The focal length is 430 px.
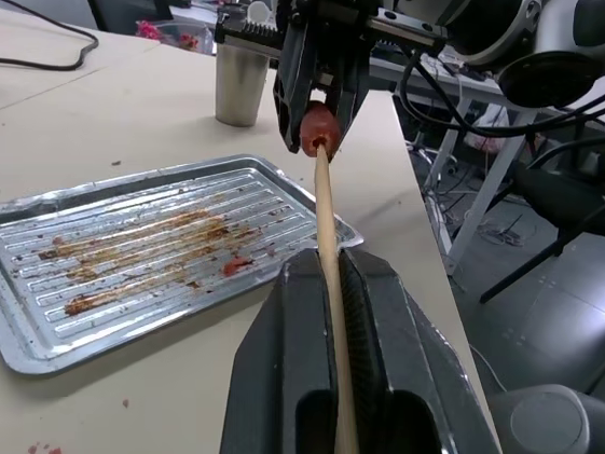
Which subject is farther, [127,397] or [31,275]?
[31,275]

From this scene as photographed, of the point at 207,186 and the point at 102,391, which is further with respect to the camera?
the point at 207,186

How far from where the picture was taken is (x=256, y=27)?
233mm

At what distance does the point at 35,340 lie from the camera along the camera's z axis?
19.3 cm

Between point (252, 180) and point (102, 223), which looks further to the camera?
point (252, 180)

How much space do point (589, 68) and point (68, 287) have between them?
36.4cm

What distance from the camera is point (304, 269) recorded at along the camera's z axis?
0.08 metres

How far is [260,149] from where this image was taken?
0.45 m

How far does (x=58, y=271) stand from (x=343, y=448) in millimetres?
222

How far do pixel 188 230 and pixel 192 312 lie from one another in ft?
0.27

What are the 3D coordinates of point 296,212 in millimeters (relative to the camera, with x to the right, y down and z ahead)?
(-5, -11, 343)

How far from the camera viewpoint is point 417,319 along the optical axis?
70 millimetres

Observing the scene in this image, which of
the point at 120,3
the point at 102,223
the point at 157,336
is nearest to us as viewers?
the point at 157,336

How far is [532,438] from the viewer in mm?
326

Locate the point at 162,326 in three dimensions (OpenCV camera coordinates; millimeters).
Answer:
(-72, 51, 216)

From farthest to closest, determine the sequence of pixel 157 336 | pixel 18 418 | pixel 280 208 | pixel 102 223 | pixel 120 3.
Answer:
pixel 120 3 > pixel 280 208 > pixel 102 223 > pixel 157 336 > pixel 18 418

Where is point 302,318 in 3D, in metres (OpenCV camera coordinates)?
(0.000, 0.015, 0.068)

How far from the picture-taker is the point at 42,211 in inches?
10.65

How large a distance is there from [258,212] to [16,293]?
168 mm

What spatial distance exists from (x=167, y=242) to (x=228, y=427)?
0.23 meters

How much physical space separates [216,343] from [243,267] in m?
0.06

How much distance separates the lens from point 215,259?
0.890 ft

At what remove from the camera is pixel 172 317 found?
8.66 inches
